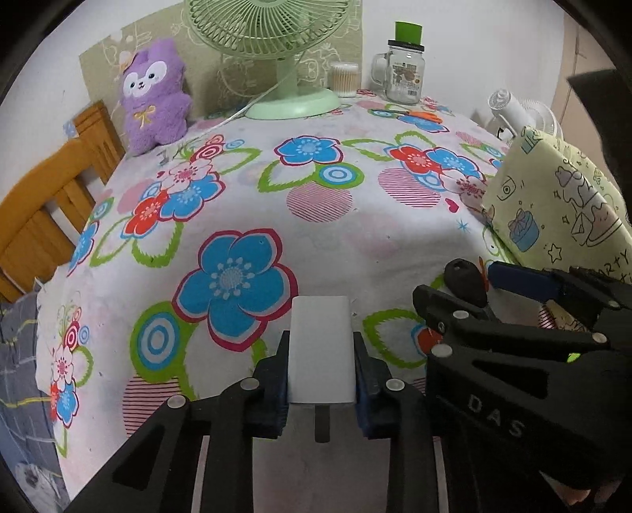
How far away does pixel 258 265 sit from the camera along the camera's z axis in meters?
0.16

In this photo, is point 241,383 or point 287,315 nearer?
point 241,383

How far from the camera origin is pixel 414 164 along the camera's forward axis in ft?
0.76

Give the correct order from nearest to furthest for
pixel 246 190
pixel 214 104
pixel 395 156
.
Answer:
pixel 246 190 → pixel 395 156 → pixel 214 104

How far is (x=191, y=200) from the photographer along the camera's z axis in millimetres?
205

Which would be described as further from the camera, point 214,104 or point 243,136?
point 214,104

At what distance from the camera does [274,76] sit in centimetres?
36.9

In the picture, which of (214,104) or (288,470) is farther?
(214,104)

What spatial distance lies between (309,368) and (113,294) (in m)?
0.18

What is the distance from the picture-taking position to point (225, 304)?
143 mm

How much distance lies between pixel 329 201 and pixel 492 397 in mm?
176

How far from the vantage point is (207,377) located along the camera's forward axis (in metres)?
0.12

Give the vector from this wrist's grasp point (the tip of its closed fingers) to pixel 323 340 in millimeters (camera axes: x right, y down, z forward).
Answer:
(2, -10, -38)

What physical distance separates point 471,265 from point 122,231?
1.048ft

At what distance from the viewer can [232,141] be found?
0.28m

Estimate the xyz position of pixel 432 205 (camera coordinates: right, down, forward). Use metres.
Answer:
(0.100, -0.062, 0.191)

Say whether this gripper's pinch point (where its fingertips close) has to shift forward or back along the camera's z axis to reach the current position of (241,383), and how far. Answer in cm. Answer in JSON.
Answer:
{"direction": "back", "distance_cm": 5.4}

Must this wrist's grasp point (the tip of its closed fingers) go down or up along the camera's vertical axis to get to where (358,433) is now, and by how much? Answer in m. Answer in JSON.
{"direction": "down", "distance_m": 0.043}

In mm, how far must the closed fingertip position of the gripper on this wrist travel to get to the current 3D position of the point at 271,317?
30

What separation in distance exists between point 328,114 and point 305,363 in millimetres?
372

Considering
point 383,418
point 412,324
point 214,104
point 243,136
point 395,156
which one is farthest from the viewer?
point 214,104

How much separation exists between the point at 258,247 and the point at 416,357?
0.411ft

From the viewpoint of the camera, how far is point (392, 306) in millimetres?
139

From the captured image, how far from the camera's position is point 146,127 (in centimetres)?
26.9

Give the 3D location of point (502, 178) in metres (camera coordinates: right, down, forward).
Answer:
(0.145, -0.077, 0.140)

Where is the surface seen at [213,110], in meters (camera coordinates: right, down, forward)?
(-0.217, -0.341, 0.380)

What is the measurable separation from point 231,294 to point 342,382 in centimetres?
9.4
